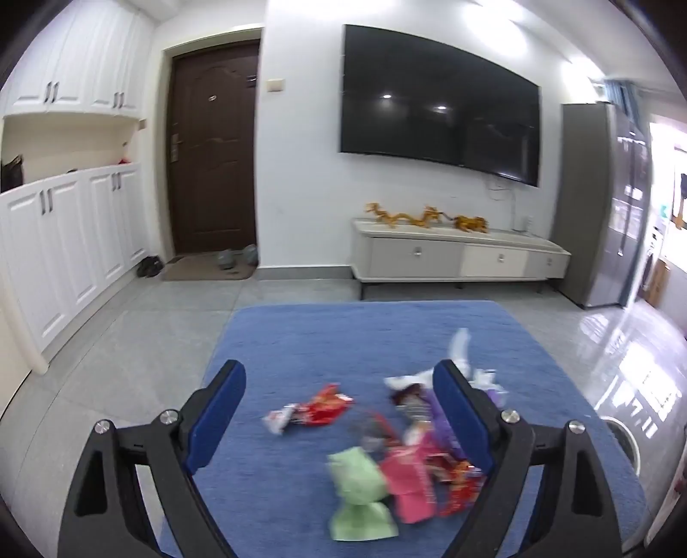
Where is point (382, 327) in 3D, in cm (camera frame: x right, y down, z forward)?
(7.5, 6.6, 46.0)

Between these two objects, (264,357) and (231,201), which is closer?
(264,357)

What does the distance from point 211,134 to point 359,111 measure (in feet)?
4.407

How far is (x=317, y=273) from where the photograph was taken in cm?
175.1

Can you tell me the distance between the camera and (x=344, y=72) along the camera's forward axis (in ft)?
3.700

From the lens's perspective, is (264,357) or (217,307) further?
(217,307)

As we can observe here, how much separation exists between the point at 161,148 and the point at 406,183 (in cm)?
204.4

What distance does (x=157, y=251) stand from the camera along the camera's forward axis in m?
1.927

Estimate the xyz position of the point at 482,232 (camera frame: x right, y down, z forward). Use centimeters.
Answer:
(96.7, -39.1, 158.0)

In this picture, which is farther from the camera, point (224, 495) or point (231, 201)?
point (231, 201)

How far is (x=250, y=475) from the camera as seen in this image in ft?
0.689

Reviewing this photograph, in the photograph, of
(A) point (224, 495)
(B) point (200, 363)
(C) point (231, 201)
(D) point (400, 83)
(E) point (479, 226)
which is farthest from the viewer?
(C) point (231, 201)

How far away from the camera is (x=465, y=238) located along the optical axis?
1.442m

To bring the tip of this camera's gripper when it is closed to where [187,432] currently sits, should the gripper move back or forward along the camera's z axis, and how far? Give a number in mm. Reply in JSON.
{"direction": "back", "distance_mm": 68}

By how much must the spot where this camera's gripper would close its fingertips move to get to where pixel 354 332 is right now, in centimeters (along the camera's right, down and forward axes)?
(2.4, 3.6, 31.6)

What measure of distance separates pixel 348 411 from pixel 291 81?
1.681 meters

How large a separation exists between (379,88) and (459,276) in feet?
4.129

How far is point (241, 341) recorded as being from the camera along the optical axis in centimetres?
40.7

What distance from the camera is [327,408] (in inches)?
11.40

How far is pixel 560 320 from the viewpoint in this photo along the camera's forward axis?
53.26 inches

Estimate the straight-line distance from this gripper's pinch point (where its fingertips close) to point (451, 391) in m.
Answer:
0.058

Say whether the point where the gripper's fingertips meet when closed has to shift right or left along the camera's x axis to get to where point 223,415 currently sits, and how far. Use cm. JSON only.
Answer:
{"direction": "left", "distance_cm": 4.3}

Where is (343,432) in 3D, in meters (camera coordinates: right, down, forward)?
(0.003, 0.162, 0.272)

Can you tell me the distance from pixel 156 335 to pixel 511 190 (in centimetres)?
254.5

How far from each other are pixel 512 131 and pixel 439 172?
720 mm

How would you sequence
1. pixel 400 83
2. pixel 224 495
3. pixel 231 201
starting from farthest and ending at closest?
pixel 231 201
pixel 400 83
pixel 224 495

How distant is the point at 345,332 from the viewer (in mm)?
445
